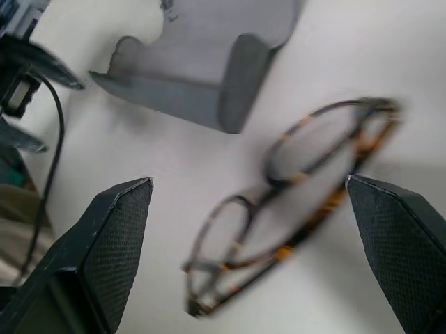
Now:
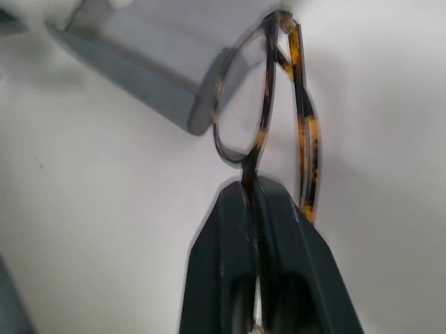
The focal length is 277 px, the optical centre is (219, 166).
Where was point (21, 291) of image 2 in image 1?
hidden
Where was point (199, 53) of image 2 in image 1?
[214, 52]
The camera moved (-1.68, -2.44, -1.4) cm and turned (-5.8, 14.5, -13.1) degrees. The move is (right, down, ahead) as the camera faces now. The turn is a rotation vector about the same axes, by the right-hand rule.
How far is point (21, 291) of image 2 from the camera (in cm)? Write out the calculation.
In image 1: hidden, so can't triangulate
Estimated depth ≈ 17.9 cm
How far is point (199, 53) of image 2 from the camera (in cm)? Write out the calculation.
In image 1: (214, 52)
Lens distortion: small
Corrected for the turn = (214, 52) rotated by (5.8, -14.5, 13.1) degrees = (173, 8)
Disparity in y = 8 − 53 = -45 px
Pixels from centre = 8 − 166 = -158 px
Depth = (focal length × move down − pixels from centre × move ahead) / disparity = (277 × (-2.44) − (-158) × (-1.4)) / (-45) = (-675.88 − 221.2) / (-45) = -897.08 / (-45) = 19.9 cm
